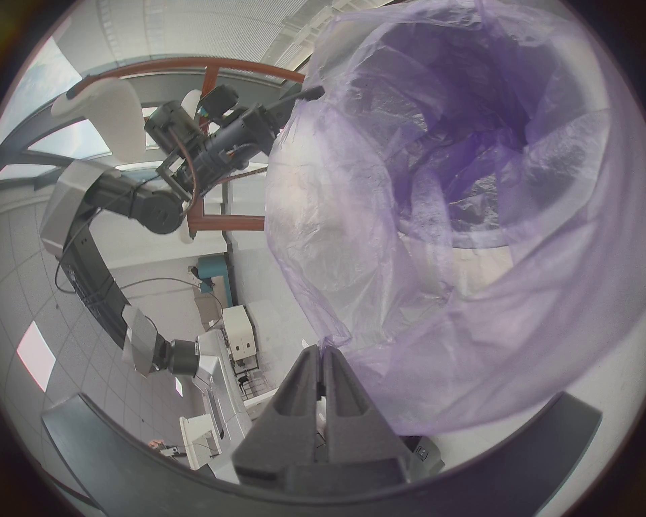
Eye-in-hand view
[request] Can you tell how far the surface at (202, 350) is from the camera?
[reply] 0.321 meters
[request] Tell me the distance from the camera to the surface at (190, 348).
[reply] 0.316 meters
